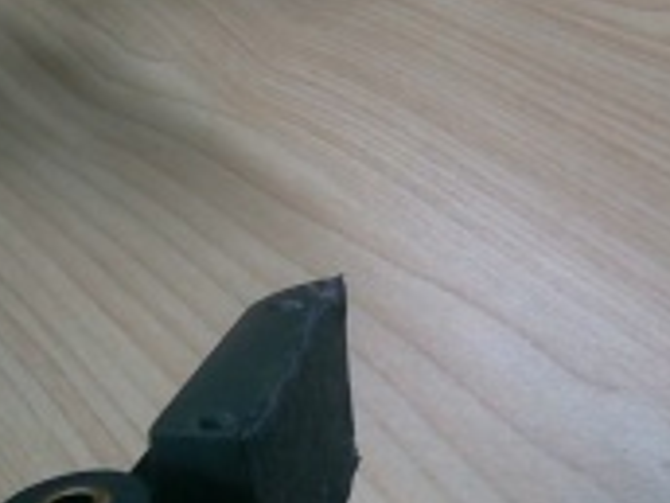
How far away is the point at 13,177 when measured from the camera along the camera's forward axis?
0.778 feet

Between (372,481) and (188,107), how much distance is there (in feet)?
0.384

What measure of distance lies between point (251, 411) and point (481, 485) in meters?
0.087

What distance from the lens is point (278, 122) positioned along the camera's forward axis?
0.217 m

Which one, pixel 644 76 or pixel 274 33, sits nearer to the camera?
pixel 644 76

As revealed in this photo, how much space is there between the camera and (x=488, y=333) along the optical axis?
164 millimetres

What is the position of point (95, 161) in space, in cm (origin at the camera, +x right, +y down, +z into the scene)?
(-5.8, -2.2, 23.0)

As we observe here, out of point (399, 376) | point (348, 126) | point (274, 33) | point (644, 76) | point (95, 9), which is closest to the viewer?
point (399, 376)

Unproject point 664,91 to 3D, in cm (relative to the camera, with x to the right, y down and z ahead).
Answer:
(7.4, -3.7, 18.3)

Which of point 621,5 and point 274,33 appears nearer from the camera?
point 621,5

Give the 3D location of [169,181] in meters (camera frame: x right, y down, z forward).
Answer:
(-0.038, -0.017, 0.217)

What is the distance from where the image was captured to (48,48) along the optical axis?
265 mm

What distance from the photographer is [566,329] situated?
15.8 centimetres

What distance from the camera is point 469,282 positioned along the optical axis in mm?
172

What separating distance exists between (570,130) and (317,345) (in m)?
0.117

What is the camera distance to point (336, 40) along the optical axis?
22.8 cm

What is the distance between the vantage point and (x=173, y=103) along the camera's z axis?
234 mm

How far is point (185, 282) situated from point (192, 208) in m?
0.021

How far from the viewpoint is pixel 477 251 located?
0.577 feet

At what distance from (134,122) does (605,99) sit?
12.1cm

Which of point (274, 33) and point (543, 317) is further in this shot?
point (274, 33)

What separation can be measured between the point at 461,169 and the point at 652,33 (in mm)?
58

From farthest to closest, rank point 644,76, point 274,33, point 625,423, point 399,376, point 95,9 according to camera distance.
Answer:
1. point 95,9
2. point 274,33
3. point 644,76
4. point 399,376
5. point 625,423
